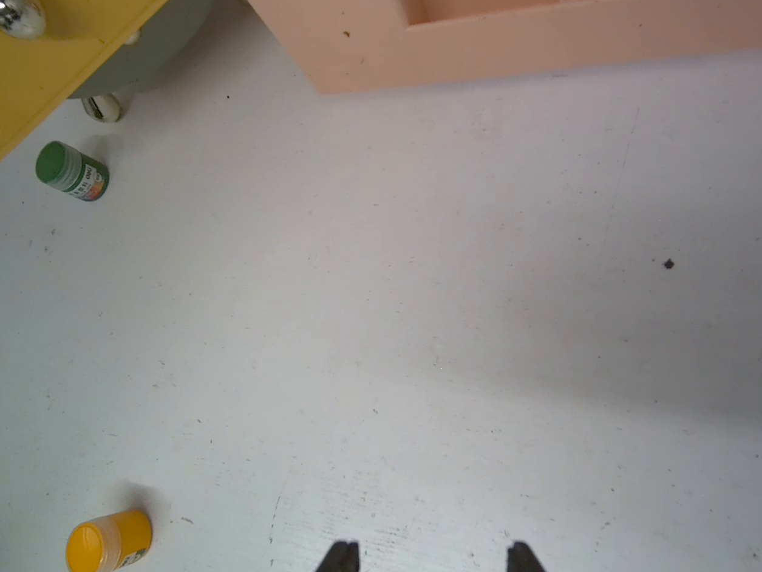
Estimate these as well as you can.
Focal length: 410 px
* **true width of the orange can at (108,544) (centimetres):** 3.2
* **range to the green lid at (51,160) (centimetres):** 31.6
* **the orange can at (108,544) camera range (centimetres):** 25.6
